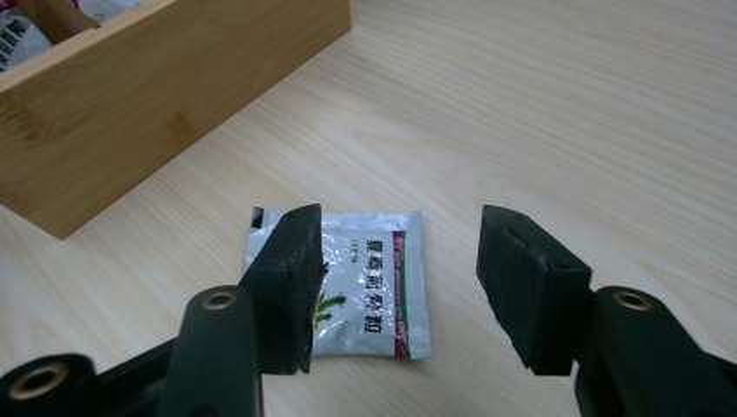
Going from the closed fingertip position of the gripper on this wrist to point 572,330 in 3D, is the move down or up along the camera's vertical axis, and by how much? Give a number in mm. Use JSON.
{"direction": "down", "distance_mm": 17}

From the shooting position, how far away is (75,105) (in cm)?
16.8

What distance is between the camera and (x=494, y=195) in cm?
19.4

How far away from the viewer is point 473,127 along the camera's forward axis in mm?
221

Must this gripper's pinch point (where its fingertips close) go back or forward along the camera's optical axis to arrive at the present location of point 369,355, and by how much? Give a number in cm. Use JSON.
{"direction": "forward", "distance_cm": 4.2}

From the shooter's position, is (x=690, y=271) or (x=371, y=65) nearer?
(x=690, y=271)

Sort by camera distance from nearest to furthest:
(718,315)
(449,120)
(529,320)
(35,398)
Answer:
(35,398) < (529,320) < (718,315) < (449,120)

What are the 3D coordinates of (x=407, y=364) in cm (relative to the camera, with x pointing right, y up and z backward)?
(1.6, -6.3, -15.2)

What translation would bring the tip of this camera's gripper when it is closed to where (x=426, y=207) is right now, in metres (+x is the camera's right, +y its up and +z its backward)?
(0.021, 0.007, -0.081)

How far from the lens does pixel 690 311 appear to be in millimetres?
157

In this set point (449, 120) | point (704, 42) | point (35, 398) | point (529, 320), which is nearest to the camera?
point (35, 398)

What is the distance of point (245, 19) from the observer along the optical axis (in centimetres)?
21.1

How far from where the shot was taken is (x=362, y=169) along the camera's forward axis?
0.686ft

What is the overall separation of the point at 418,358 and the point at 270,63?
19.6cm

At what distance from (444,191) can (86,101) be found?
17.5cm

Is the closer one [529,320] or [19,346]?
[529,320]

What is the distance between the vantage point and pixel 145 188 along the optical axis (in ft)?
0.690

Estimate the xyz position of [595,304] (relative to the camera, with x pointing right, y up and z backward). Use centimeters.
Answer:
(4.0, -1.7, -6.7)

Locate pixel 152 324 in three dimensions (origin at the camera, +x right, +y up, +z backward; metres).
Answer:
(-0.096, -0.052, -0.167)

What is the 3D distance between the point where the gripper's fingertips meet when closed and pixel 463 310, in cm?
7.1

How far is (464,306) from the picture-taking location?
0.537ft

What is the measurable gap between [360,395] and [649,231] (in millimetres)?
153

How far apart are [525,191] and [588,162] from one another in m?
0.041

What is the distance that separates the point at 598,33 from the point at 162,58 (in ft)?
0.917

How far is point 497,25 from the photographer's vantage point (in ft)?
0.907

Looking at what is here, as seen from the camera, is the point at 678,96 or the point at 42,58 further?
the point at 678,96

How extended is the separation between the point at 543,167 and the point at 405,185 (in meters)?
0.075
